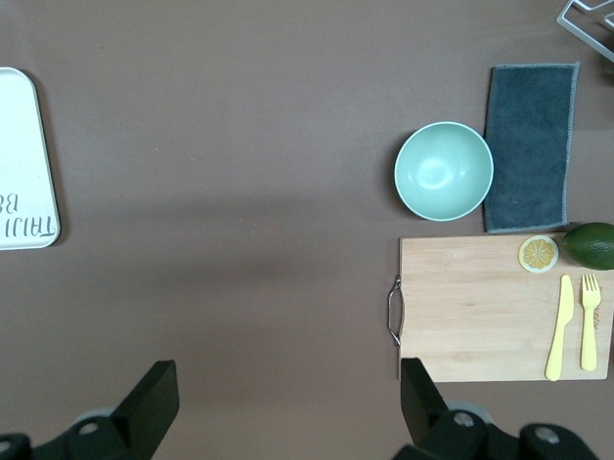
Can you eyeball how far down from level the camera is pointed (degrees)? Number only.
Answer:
80
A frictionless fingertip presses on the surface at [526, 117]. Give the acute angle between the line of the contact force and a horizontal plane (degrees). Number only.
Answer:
89
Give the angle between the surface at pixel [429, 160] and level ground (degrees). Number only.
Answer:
11
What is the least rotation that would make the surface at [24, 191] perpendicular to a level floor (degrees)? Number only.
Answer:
89
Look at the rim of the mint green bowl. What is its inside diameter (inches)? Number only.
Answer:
5
